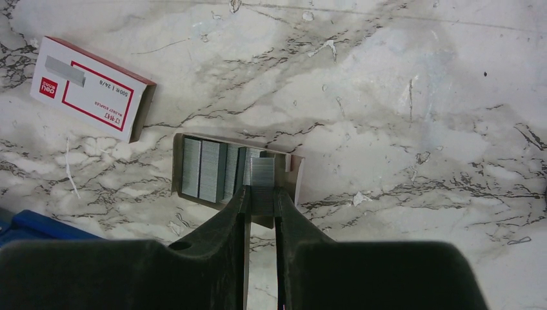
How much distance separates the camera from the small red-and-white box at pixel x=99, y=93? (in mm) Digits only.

165

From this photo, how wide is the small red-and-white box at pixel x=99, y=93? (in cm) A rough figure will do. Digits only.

4

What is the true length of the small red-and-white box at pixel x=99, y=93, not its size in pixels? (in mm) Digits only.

71

